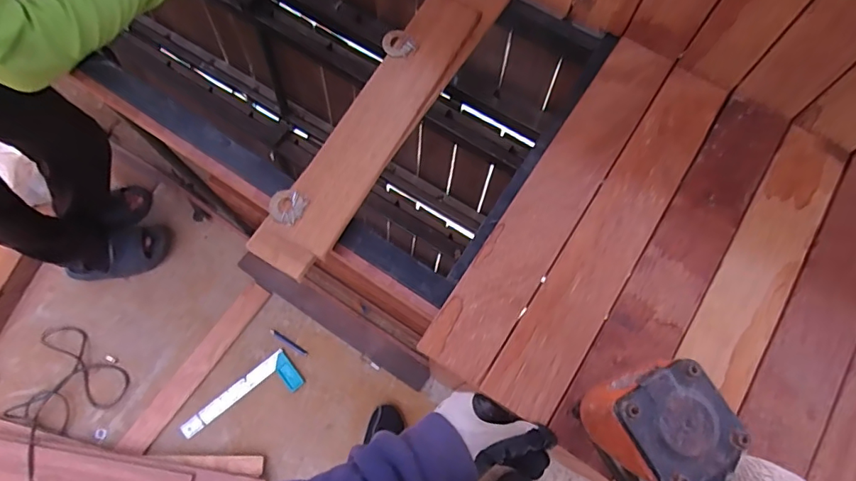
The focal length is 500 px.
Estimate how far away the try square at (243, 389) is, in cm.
125.6
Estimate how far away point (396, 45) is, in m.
0.549
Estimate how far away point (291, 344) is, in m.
1.296
